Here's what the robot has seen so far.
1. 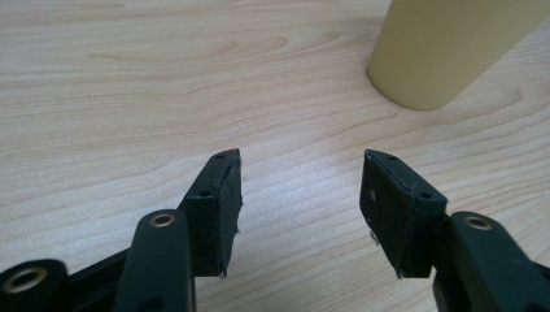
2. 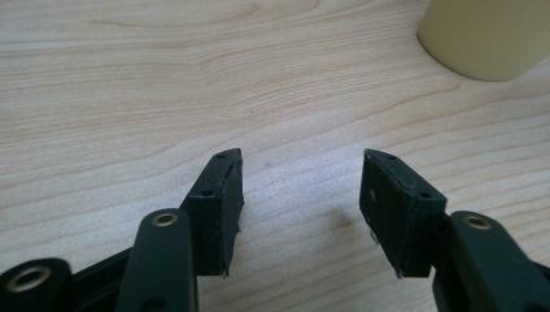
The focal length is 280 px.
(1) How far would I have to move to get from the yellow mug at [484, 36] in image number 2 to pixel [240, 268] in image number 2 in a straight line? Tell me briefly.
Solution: Approximately 16.1 cm.
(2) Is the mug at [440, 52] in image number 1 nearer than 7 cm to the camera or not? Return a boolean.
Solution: false
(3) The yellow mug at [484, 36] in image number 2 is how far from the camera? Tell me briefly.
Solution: It's about 14.2 cm away.
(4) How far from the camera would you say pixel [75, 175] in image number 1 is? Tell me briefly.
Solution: Its depth is about 13.9 cm.
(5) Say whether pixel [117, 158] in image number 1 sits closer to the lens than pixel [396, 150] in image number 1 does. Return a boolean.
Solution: true
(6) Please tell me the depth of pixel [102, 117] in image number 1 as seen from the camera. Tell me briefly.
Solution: Pixel [102, 117] in image number 1 sits about 16.0 cm away.
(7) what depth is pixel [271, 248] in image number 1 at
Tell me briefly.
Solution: The camera is 13.5 cm from pixel [271, 248] in image number 1.
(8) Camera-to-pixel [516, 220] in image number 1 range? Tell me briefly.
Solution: Depth: 16.7 cm.
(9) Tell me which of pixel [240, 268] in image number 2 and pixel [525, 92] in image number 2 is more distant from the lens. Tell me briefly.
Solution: Pixel [525, 92] in image number 2 is the farther one.
